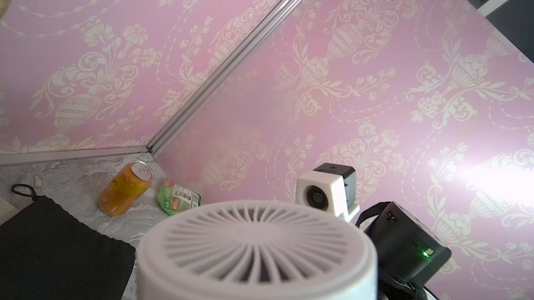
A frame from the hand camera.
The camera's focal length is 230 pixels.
> what depth is the black fabric pouch at
I need it in m.
Approximately 0.305 meters.
> Relative to my gripper, is the black fabric pouch on the left or the right?
Left.
> Based on the wrist camera, what up or down move of the end effector aligns it with the black fabric pouch in m?
0.211 meters down.
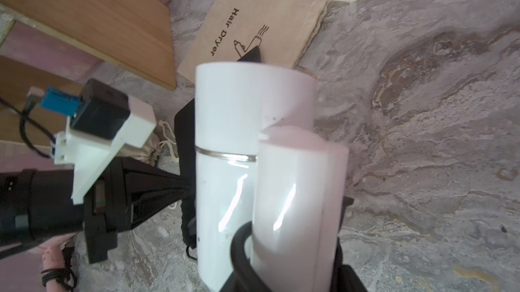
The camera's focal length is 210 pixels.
> what depth is the beige pouch at (270, 17) at
I need it in m.
Approximately 0.339 meters.
> Relative to my gripper, is the beige pouch at (270, 17) on the left or the right?
Left.
> Based on the wrist camera, what up or down move of the end effector aligns it with the beige pouch at (270, 17) in m?
0.134 meters up.
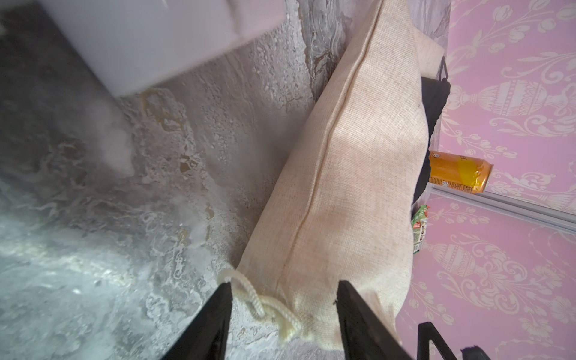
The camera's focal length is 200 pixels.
> what depth is the beige woven drawstring pouch at
I need it in m.
Approximately 0.118 meters.
> Relative to my gripper, is the beige woven drawstring pouch on the left or the right?
Right.
> Based on the wrist camera, what up or down move of the end effector aligns it with the beige woven drawstring pouch in m?
0.008 meters up.
